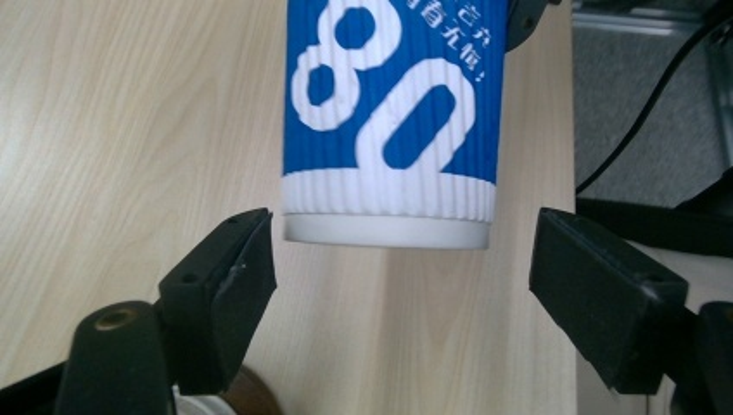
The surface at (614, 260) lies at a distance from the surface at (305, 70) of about 7.0 cm.
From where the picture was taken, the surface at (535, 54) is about 25.5 cm away.
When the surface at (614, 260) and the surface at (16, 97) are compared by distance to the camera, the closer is the surface at (614, 260).
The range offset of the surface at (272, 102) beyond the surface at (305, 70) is 16.9 cm.
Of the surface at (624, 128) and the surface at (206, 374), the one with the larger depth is the surface at (624, 128).
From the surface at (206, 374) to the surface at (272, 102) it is 20.6 cm.
